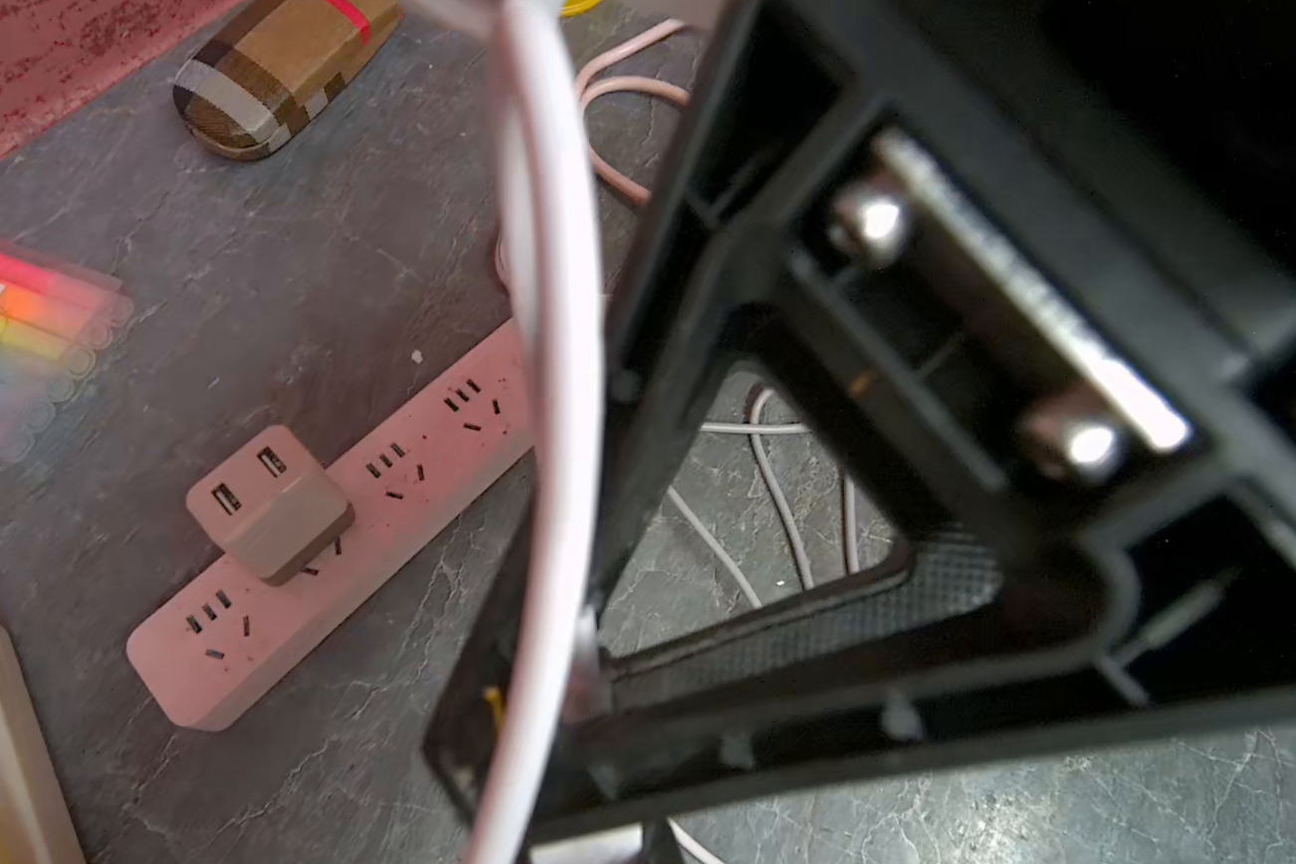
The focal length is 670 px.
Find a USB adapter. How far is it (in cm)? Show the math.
Pixel: (271, 509)
Opposite edges: (228, 458), (314, 557)
Size in the image = √((314 − 228)² + (557 − 458)²) = 131 px
Real size ≈ 4.5 cm
Distance = focal length × real size / size in the image = 670 × 4.5 / 131 = 23.0 cm
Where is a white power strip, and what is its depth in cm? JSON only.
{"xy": [212, 652], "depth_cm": 24.8}
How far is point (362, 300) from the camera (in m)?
0.350
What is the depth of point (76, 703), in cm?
26.7
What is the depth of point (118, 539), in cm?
29.5
